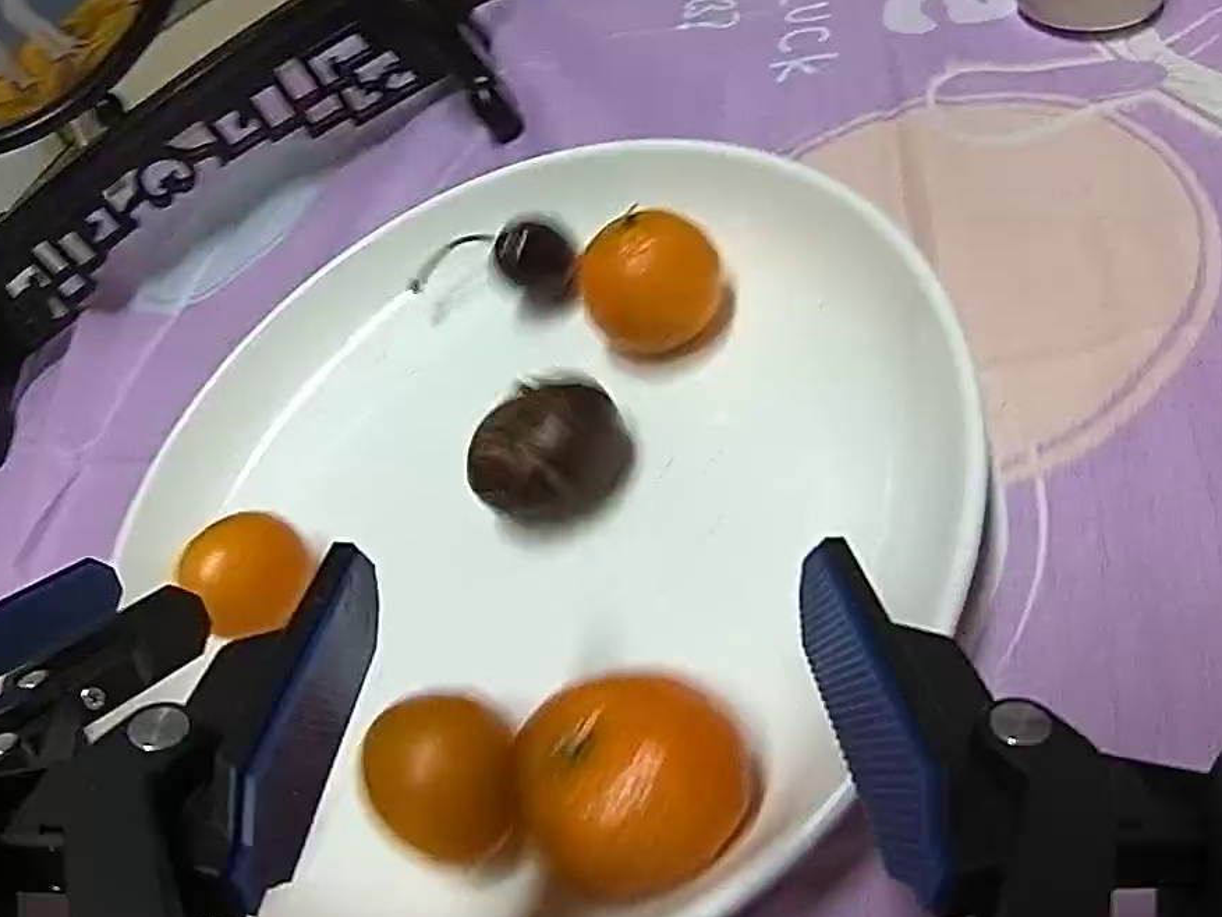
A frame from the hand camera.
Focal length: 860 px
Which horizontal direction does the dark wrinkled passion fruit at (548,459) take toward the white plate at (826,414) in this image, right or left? right
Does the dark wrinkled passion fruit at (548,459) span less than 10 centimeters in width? yes
